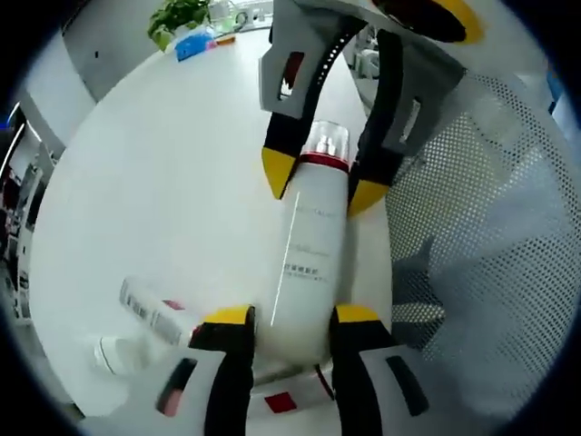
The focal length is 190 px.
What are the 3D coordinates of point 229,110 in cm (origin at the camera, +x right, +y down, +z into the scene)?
(-8.4, -14.1, 21.3)

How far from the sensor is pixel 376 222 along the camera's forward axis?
14.5 cm

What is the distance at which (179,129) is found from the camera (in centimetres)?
20.8

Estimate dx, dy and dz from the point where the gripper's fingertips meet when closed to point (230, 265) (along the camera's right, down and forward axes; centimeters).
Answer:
(-4.5, -1.5, 1.2)

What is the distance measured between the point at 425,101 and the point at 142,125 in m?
0.387

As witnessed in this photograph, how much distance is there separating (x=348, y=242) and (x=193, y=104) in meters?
0.290

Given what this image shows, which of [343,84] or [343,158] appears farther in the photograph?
[343,84]

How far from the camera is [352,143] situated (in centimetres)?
17.9

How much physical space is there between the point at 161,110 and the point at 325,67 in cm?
32.9

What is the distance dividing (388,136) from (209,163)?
163 millimetres

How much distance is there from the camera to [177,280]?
0.132 metres

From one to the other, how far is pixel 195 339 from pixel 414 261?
0.515ft

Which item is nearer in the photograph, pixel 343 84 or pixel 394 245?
pixel 394 245

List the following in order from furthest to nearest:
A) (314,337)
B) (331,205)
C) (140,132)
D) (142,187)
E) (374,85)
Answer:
(374,85) > (140,132) > (142,187) > (331,205) > (314,337)

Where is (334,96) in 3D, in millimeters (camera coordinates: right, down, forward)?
(54, -162, 216)

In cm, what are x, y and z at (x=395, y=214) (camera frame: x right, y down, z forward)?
(8.8, -0.3, 15.1)

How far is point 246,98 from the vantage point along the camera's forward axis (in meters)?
0.223

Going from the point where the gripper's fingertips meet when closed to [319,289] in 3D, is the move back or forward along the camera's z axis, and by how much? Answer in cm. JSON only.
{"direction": "back", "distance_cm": 3.0}

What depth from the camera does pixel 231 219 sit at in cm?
15.1

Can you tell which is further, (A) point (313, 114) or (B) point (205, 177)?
(B) point (205, 177)

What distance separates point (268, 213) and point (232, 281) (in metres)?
0.059

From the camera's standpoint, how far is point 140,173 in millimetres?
182

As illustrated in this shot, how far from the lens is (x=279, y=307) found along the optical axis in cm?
8.8

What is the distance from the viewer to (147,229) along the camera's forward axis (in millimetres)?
151

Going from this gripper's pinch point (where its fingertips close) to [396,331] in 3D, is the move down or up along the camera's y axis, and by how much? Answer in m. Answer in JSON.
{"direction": "down", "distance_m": 0.036}

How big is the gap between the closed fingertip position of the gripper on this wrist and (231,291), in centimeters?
4.4

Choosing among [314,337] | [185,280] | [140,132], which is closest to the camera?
[314,337]
